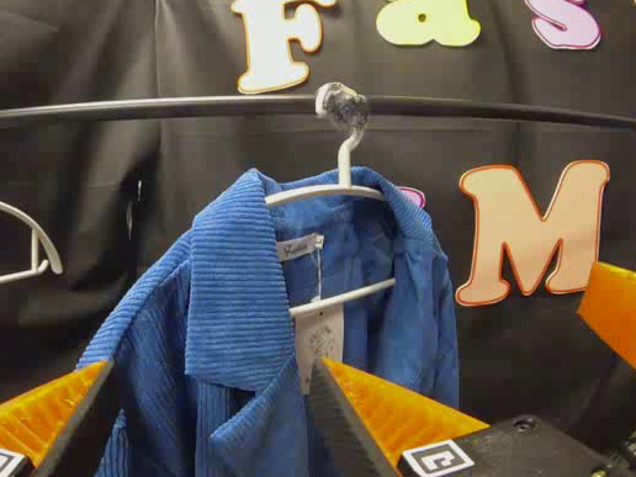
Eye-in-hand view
Prompt: Let me know the depth of the spot at pixel (x=208, y=402). Report lengths in cm. Roughly is fine. Don't use digits.
Response: Sixteen centimetres

Prompt: Depth of the spot at pixel (x=361, y=398) from the viewer? Report lengths in cm. Roughly is fine. Don't use digits.
Response: Twelve centimetres

Prompt: Locate the blue shirt with one point.
Response: (x=247, y=379)

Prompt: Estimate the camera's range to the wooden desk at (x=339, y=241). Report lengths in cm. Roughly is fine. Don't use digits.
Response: Wooden desk not visible

